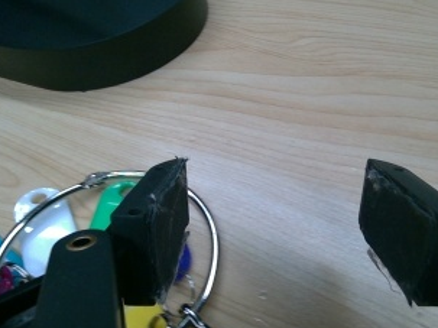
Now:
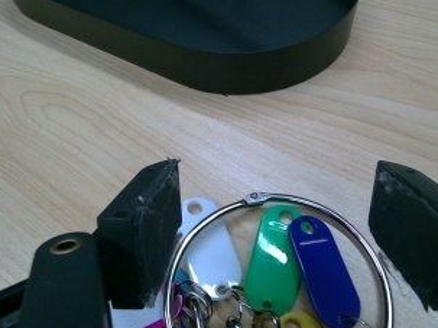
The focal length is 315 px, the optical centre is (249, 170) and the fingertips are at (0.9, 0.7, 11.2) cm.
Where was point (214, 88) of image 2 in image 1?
[72, 87]
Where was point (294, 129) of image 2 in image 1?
[146, 112]
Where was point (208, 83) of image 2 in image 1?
[66, 82]
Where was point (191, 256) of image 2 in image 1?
[29, 239]
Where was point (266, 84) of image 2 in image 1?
[123, 75]
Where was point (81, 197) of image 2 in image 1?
out of view
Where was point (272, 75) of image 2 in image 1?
[127, 65]
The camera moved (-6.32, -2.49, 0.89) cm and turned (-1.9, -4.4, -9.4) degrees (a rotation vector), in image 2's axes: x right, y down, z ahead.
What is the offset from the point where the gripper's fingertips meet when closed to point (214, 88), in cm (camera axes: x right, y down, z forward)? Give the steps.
Same point in image 1: (72, 87)
Lens distortion: small
With the camera's turn undone = (72, 87) rotated by (1.9, 4.4, 9.4) degrees = (117, 54)
Disparity in x = 117 - 214 = -97 px
Pixels from centre = 117 - 249 = -132 px
Depth = (focal length * move right - pixels from centre * move ahead) / disparity = (315 * (-6.32) - (-132) * 0.89) / (-97) = (-1990.8 - (-117.48)) / (-97) = -1873.32 / (-97) = 19.3 cm
Right of the camera = (x - centre x) * depth / focal length = (214 - 249) * 19.3 / 315 = -2.1 cm
Down from the camera = (y - centre y) * depth / focal length = (88 - 170) * 19.3 / 315 = -5.0 cm
Offset = (right, down, depth) - fingertips = (-2.1, -5.0, 19.3) - (0.9, 0.7, 11.2) = (-3.0, -5.7, 8.1) cm
If I closed now, would that point be between the fingertips? no
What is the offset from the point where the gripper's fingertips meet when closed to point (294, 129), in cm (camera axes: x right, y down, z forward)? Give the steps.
Same point in image 1: (146, 112)
Lens distortion: small
With the camera's turn undone = (146, 112) rotated by (1.9, 4.4, 9.4) degrees = (183, 89)
Disparity in x = 183 - 294 = -111 px
Pixels from centre = 183 - 249 = -66 px
Depth = (focal length * move right - pixels from centre * move ahead) / disparity = (315 * (-6.32) - (-66) * 0.89) / (-111) = (-1990.8 - (-58.74)) / (-111) = -1932.06 / (-111) = 17.4 cm
Right of the camera = (x - centre x) * depth / focal length = (294 - 249) * 17.4 / 315 = 2.5 cm
Down from the camera = (y - centre y) * depth / focal length = (129 - 170) * 17.4 / 315 = -2.3 cm
Offset = (right, down, depth) - fingertips = (2.5, -2.3, 17.4) - (0.9, 0.7, 11.2) = (1.6, -3.0, 6.2) cm
If I closed now, would that point be between the fingertips? no
